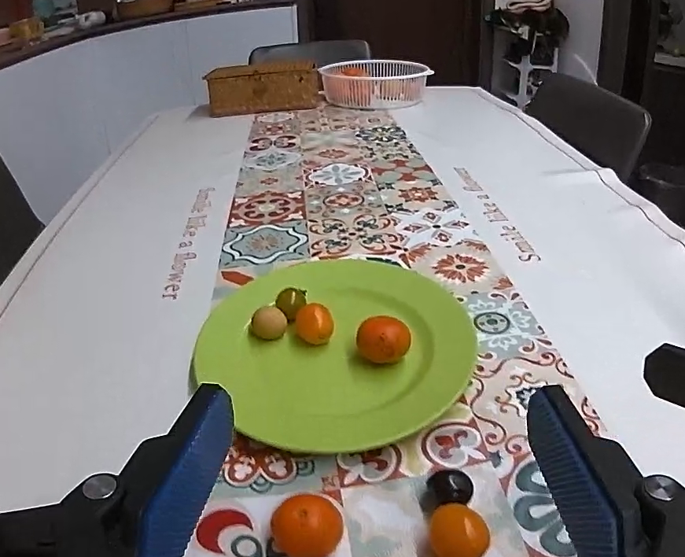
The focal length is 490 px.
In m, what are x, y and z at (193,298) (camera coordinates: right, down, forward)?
(-0.144, 0.020, 0.453)

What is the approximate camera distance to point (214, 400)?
0.370 feet

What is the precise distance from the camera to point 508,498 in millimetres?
261

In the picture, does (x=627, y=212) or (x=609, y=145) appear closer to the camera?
(x=627, y=212)

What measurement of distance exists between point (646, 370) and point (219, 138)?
2.854 feet

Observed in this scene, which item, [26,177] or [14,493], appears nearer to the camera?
[14,493]

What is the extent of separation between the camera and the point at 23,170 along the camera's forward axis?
1.184 metres

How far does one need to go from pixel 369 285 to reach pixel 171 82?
1755 mm

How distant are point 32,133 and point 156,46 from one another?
0.717 meters

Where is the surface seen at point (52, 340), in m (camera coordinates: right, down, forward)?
(-0.282, 0.061, 0.406)

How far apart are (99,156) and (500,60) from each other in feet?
6.216

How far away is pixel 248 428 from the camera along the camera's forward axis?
0.297 m

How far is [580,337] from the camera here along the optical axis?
1.226 feet

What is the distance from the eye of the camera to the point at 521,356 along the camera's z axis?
0.363 meters

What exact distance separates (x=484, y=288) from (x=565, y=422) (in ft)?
1.179

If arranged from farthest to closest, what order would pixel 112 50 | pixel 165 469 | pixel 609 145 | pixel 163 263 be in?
pixel 112 50
pixel 609 145
pixel 163 263
pixel 165 469

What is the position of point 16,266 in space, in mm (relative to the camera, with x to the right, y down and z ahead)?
(-420, -12, 520)

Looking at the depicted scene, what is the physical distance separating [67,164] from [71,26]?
741 mm

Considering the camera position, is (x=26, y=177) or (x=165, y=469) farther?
(x=26, y=177)

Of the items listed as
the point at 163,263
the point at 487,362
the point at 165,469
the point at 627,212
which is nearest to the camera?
the point at 165,469

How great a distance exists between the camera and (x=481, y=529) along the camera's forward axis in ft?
0.733

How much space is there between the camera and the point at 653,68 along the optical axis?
1.629 metres

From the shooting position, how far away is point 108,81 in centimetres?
174.7
